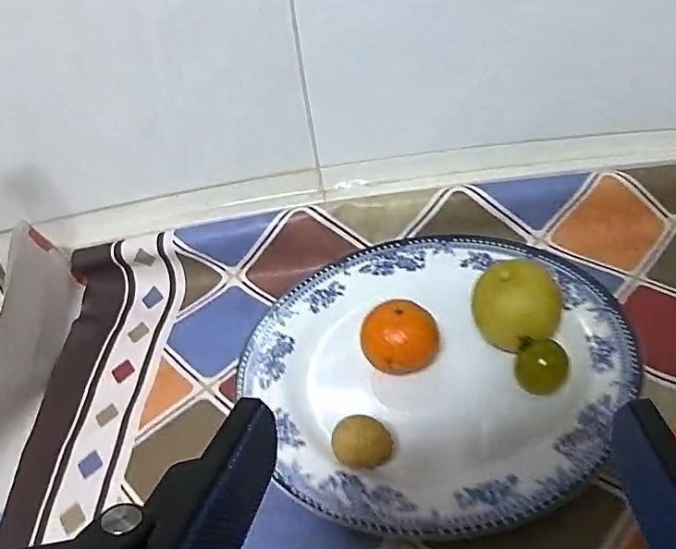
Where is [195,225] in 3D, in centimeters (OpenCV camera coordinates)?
(-10.2, -3.4, 39.6)

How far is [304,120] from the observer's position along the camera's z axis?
14.89 inches

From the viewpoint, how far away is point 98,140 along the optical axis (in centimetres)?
38.2

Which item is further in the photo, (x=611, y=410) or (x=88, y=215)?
(x=88, y=215)

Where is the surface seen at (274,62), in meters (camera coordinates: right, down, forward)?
(-0.045, -0.137, 0.354)

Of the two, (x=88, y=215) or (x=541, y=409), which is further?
(x=88, y=215)

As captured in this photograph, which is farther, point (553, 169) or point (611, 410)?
point (553, 169)

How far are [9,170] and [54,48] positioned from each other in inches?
4.23

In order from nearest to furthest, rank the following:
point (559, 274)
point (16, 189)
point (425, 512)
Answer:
1. point (425, 512)
2. point (559, 274)
3. point (16, 189)

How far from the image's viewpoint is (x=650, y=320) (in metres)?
0.301

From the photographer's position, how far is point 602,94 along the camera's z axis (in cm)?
36.2

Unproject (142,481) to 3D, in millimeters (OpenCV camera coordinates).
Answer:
(-107, 108, 277)

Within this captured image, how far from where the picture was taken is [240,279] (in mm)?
406

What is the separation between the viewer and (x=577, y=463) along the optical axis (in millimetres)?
224

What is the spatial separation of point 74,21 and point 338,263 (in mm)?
250

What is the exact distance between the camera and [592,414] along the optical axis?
24.7 cm

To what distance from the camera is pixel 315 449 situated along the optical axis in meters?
0.266

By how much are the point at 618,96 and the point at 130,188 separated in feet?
1.200

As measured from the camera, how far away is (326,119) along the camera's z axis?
37.8 centimetres

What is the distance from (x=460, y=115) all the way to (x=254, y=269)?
0.180 meters

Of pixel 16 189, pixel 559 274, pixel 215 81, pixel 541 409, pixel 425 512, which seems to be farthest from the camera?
pixel 16 189

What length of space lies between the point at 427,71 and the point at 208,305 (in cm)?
21.8

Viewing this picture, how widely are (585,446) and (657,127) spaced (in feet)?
0.899
